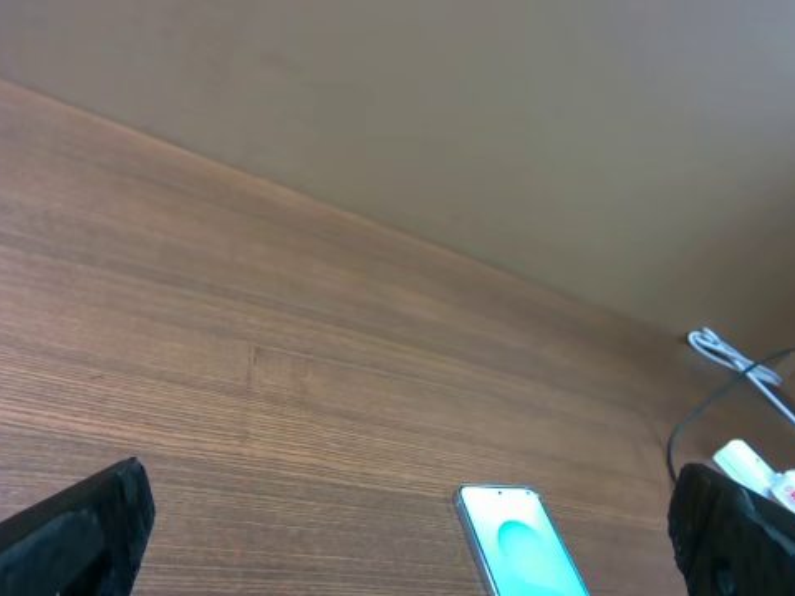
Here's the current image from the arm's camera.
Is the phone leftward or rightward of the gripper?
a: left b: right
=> b
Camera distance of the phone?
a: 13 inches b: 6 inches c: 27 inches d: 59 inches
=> a
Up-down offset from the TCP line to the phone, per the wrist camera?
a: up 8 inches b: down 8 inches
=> b
